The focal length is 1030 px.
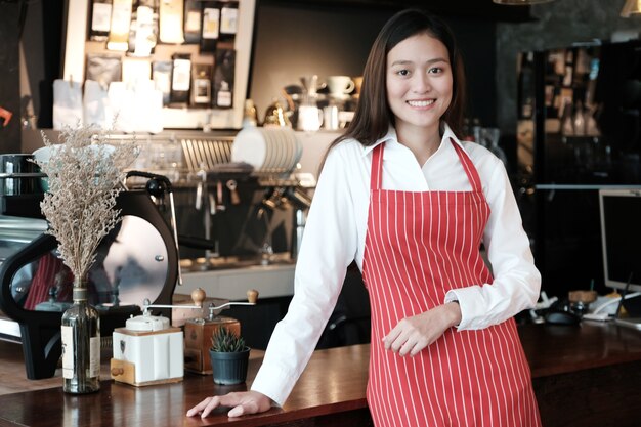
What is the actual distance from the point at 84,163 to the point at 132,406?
0.54 metres

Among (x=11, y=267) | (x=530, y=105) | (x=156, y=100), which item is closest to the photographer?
(x=11, y=267)

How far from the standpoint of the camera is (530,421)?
2.13 m

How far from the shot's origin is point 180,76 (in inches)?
226

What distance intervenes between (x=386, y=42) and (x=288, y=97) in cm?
412

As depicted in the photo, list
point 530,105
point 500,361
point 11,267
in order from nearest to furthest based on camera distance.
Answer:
point 500,361 → point 11,267 → point 530,105

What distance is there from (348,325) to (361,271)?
2.13 m

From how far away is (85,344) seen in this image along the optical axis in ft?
7.52

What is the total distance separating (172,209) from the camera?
2871 mm

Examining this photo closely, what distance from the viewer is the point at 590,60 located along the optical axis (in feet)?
21.3

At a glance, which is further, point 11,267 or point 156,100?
point 156,100

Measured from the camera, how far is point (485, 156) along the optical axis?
2.24 metres

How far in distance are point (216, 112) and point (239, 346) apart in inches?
144

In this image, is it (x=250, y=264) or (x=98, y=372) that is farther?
(x=250, y=264)

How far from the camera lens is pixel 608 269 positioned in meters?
3.79

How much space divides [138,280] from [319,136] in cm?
349

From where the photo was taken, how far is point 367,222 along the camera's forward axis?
2.11 meters

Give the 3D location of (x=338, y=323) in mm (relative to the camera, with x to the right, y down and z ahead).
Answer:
(74, 454, 4258)

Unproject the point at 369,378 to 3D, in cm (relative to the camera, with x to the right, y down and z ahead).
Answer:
(10, 35, 221)

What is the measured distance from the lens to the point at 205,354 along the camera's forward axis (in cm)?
249

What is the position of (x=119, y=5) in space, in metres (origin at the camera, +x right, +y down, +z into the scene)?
(-1.05, -1.08, 5.34)

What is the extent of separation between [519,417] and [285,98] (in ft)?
14.2
